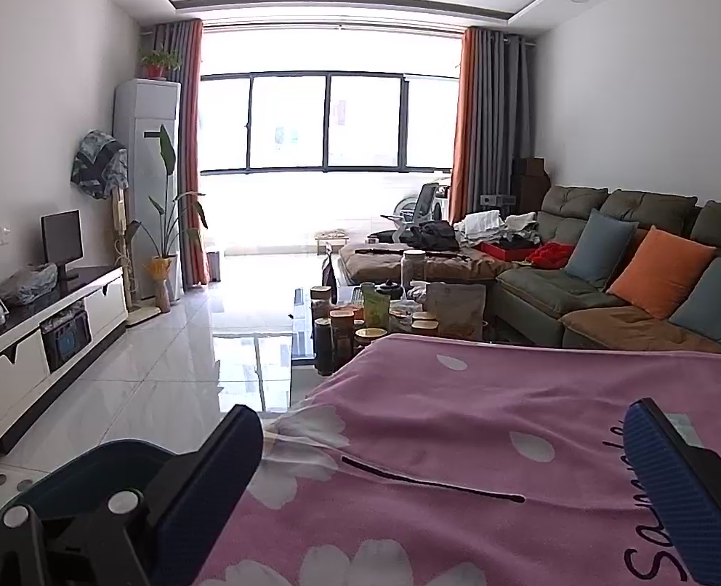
What's the range from the camera to point x=347, y=300 in millimetres?
Answer:
1717 millimetres
What's the range from the camera to point x=654, y=364 in millimetres?
Answer:
389 millimetres
What's the range from the camera to point x=692, y=563 in millimetres?
Answer:
55 millimetres
What's the range from the camera to point x=334, y=580 in millimetres?
Answer:
183 millimetres
What's the range from the camera to point x=213, y=294 in millimetres?
Answer:
3543 millimetres
What's the range from the camera to point x=237, y=257 in millimetres?
Answer:
4712 millimetres
